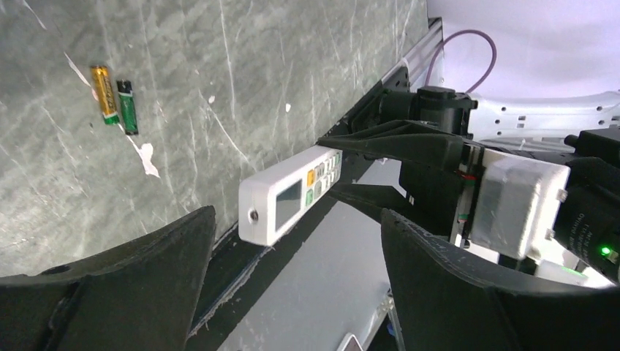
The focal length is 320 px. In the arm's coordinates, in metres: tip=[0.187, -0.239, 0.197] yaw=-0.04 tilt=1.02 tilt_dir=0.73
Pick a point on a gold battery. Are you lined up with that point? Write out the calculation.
Gold battery: pixel (99, 71)
Going straight down, the gripper lands at: (264, 203)
Error right in the picture ≈ -0.021 m
Error up in the picture ≈ 0.071 m
Picture right, in the arm's axes = (cos(yaw), sin(yaw)) = (cos(-0.04), sin(-0.04)) = (0.999, -0.040)
Picture up, in the arm's axes = (-sin(yaw), cos(yaw)) = (0.040, 0.999)
Move = error right · picture right + error up · picture up = -0.021 · (0.999, -0.040) + 0.071 · (0.040, 0.999) = (-0.018, 0.072) m
Target = tip + move = (0.187, -0.239) + (-0.018, 0.072) = (0.169, -0.167) m
Length of the move = √((-0.018)² + 0.072²) = 0.074 m
Lined up (within 0.02 m)? 0.074 ≥ 0.02, so no
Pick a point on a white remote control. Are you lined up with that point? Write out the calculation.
White remote control: pixel (283, 190)
Going straight down, the gripper lands at: (264, 203)
Error right in the picture ≈ 0.015 m
Error up in the picture ≈ 0.004 m
Picture right, in the arm's axes = (cos(yaw), sin(yaw)) = (cos(-0.04), sin(-0.04)) = (0.999, -0.040)
Picture up, in the arm's axes = (-sin(yaw), cos(yaw)) = (0.040, 0.999)
Move = error right · picture right + error up · picture up = 0.015 · (0.999, -0.040) + 0.004 · (0.040, 0.999) = (0.015, 0.003) m
Target = tip + move = (0.187, -0.239) + (0.015, 0.003) = (0.202, -0.236) m
Length of the move = √(0.015² + 0.003²) = 0.015 m
Lined up (within 0.02 m)? 0.015 < 0.02, so yes
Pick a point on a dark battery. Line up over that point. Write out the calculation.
Dark battery: pixel (123, 84)
Going straight down, the gripper lands at: (264, 203)
Error right in the picture ≈ -0.005 m
Error up in the picture ≈ 0.062 m
Picture right, in the arm's axes = (cos(yaw), sin(yaw)) = (cos(-0.04), sin(-0.04)) = (0.999, -0.040)
Picture up, in the arm's axes = (-sin(yaw), cos(yaw)) = (0.040, 0.999)
Move = error right · picture right + error up · picture up = -0.005 · (0.999, -0.040) + 0.062 · (0.040, 0.999) = (-0.003, 0.062) m
Target = tip + move = (0.187, -0.239) + (-0.003, 0.062) = (0.184, -0.177) m
Length of the move = √((-0.003)² + 0.062²) = 0.062 m
Already lined up (within 0.02 m)? 0.062 ≥ 0.02, so no
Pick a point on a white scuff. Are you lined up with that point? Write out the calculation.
White scuff: pixel (37, 20)
Going straight down, the gripper lands at: (264, 203)
Error right in the picture ≈ -0.050 m
Error up in the picture ≈ 0.101 m
Picture right, in the arm's axes = (cos(yaw), sin(yaw)) = (cos(-0.04), sin(-0.04)) = (0.999, -0.040)
Picture up, in the arm's axes = (-sin(yaw), cos(yaw)) = (0.040, 0.999)
Move = error right · picture right + error up · picture up = -0.050 · (0.999, -0.040) + 0.101 · (0.040, 0.999) = (-0.046, 0.103) m
Target = tip + move = (0.187, -0.239) + (-0.046, 0.103) = (0.141, -0.136) m
Length of the move = √((-0.046)² + 0.103²) = 0.113 m
Lined up (within 0.02 m)? 0.113 ≥ 0.02, so no
